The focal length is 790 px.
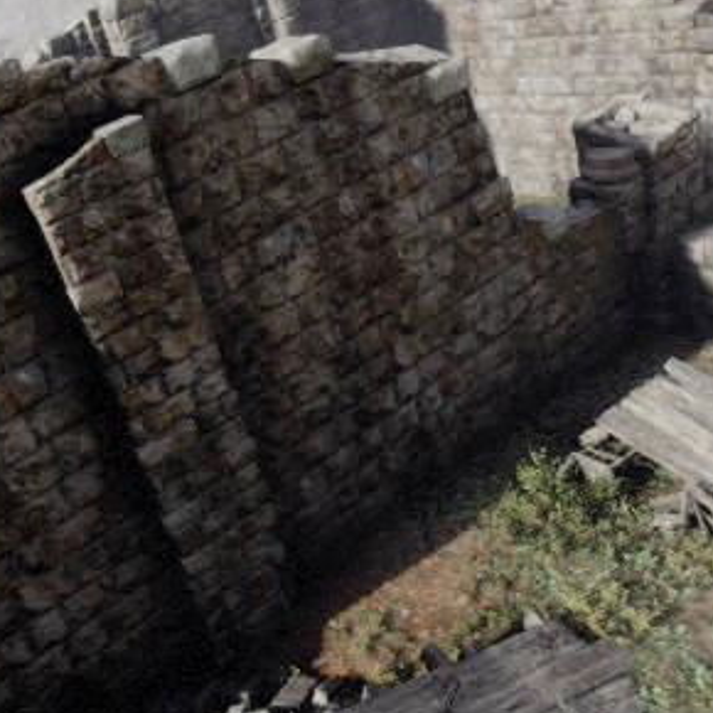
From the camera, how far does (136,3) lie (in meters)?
15.4

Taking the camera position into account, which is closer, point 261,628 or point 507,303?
point 261,628

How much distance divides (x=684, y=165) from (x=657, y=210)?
2.90 feet

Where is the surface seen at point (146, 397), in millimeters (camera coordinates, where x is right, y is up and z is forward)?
(-2278, -430, 8240)

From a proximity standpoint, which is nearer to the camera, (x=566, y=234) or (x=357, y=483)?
(x=357, y=483)

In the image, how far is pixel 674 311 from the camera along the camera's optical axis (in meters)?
14.7

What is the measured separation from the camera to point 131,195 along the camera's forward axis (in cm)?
747

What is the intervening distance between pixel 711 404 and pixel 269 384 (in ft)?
19.2

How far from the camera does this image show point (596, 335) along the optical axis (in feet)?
46.5

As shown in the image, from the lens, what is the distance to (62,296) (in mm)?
7681

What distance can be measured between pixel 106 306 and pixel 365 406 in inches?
175

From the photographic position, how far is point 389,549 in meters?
11.5

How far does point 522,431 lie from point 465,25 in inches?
489

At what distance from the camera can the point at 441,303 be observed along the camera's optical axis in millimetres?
11486

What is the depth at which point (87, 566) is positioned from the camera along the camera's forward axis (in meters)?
8.83

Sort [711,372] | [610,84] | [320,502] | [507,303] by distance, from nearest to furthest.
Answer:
[320,502]
[507,303]
[711,372]
[610,84]

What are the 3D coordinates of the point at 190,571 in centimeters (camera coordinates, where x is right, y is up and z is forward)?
(-200, -252, 930)

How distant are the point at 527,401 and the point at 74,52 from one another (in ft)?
37.8

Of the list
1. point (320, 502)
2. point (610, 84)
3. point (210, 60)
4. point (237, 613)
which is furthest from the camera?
point (610, 84)

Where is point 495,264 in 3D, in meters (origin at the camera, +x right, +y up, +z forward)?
(1.92, 1.39, 12.01)

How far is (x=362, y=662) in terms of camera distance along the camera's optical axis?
32.4 feet

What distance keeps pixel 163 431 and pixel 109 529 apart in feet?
4.67

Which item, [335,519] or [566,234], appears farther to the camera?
[566,234]
